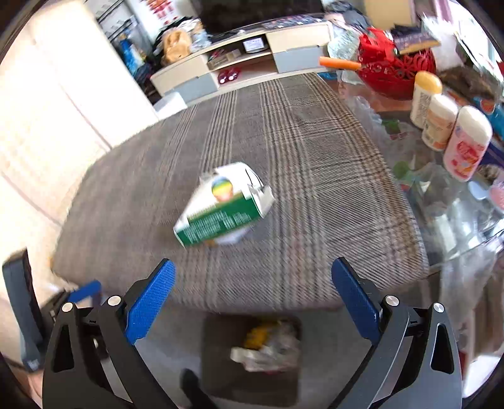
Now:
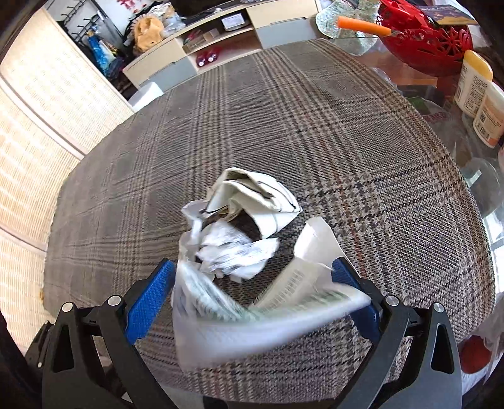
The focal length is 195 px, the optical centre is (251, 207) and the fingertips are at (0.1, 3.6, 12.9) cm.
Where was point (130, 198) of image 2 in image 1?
[158, 178]
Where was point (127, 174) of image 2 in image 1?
[156, 161]
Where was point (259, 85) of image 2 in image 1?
[257, 109]
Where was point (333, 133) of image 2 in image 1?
[294, 142]
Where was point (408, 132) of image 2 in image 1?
[349, 140]
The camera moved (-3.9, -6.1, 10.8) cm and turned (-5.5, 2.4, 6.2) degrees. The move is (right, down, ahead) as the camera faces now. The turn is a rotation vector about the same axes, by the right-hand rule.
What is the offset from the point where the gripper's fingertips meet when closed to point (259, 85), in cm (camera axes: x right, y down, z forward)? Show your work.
Same point in image 1: (257, 109)
Lens distortion: too large to triangulate
Estimated depth ≈ 25.0 cm
Right of the camera ≈ 1.2 cm
Down from the camera ≈ -18.3 cm
Offset = (right, down, depth) - fingertips = (1.2, -18.3, 25.0) - (0.1, 3.6, 12.9) = (1.1, -21.9, 12.1) cm
If I closed now, would that point be between the fingertips? no
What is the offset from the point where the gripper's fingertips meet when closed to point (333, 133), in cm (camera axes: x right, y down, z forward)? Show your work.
Same point in image 1: (294, 142)
Lens distortion: too large to triangulate
Estimated depth ≈ 17.1 cm
Right of the camera ≈ 8.1 cm
Down from the camera ≈ -7.3 cm
Offset = (right, down, depth) - fingertips = (8.1, -7.3, 17.1) - (0.1, 3.6, 12.9) = (8.0, -10.9, 4.2) cm
If I closed now, would that point be between the fingertips? no
